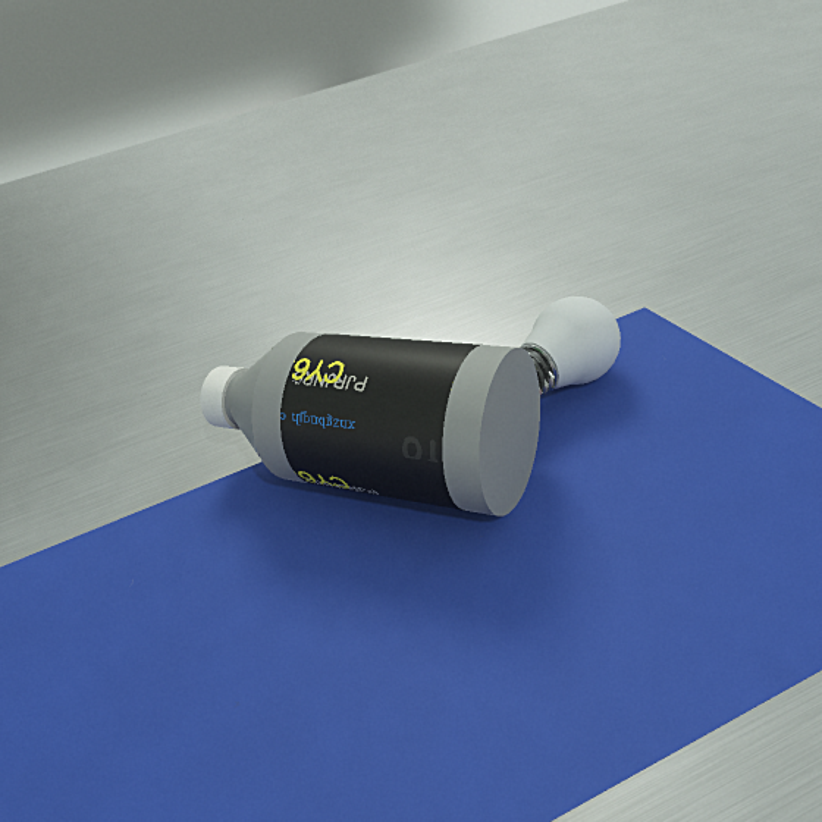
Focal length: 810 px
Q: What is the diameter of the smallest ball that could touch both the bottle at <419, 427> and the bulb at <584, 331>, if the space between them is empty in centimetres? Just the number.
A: 0.6
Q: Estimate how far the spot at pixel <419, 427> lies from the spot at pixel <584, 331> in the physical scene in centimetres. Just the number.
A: 11.5
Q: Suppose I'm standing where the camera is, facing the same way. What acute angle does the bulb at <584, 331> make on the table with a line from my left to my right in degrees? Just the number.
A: 42
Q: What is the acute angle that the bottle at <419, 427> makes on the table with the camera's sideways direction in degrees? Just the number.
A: 26
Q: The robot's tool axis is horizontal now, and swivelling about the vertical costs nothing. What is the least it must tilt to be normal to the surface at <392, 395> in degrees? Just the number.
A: 53
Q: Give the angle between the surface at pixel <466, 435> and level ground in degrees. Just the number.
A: 57
